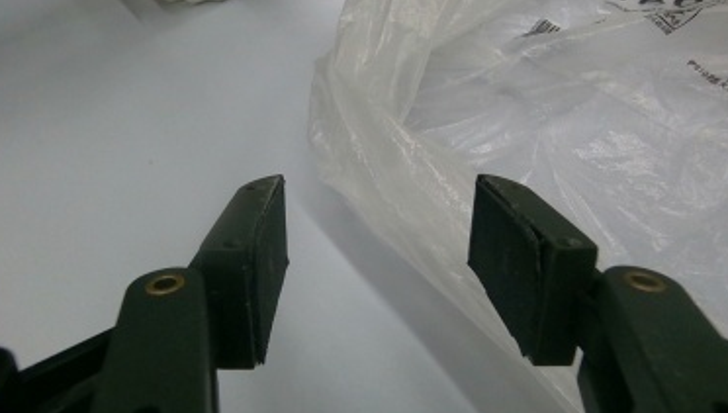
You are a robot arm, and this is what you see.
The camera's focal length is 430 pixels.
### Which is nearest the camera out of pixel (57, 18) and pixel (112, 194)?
pixel (112, 194)

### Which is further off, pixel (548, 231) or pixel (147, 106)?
pixel (147, 106)

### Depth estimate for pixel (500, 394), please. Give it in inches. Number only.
5.6

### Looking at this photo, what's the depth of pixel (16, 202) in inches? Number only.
9.1

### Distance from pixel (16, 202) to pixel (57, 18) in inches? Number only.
7.3

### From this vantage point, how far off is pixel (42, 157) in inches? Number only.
9.7

